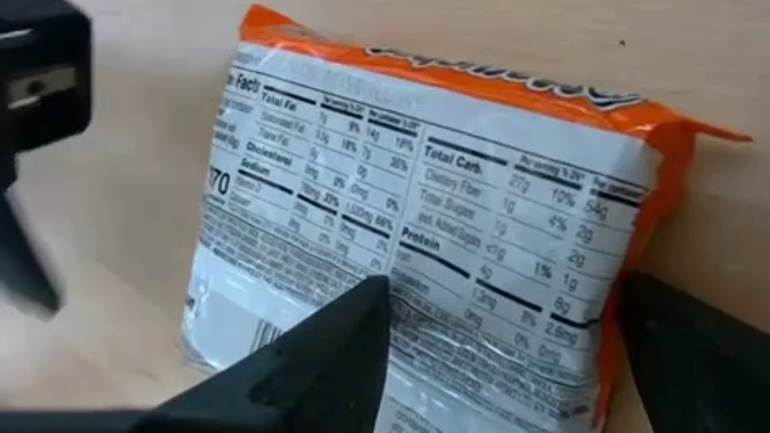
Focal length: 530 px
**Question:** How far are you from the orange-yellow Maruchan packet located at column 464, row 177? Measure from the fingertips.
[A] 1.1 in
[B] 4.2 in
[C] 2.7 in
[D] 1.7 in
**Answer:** A

